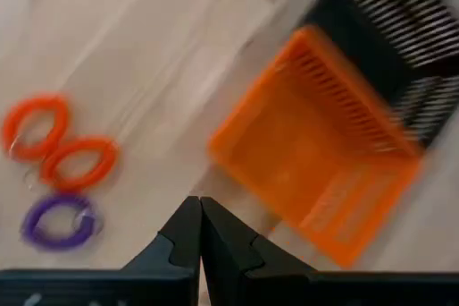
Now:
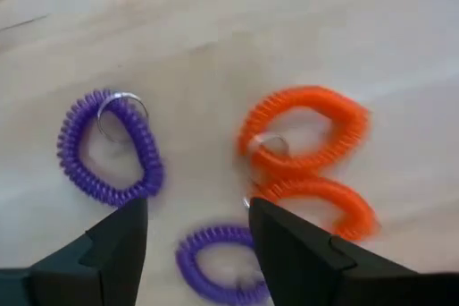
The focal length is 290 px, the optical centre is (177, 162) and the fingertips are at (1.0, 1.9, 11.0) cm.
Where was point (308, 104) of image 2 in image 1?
[41, 107]
